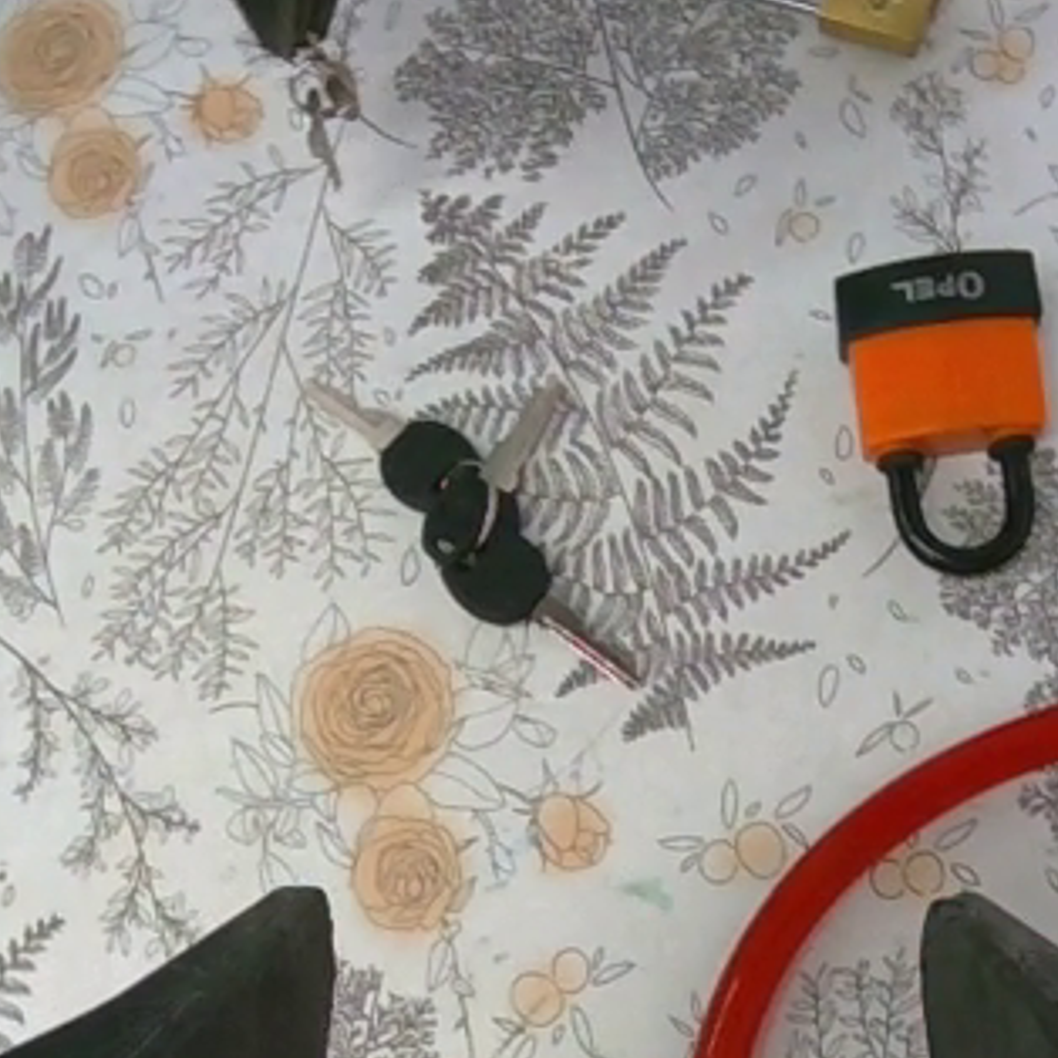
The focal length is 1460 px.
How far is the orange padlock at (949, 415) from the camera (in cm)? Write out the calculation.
True span ≈ 4.3 cm
Endpoints: (856, 423), (1047, 407)
Span in the image = √((1047 − 856)² + (423 − 407)²) = 192 px
Distance = focal length × true span / span in the image = 1460 × 4.3 / 192 = 32.7 cm
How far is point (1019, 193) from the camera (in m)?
0.356
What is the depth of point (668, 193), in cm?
36.9
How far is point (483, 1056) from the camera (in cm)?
33.1
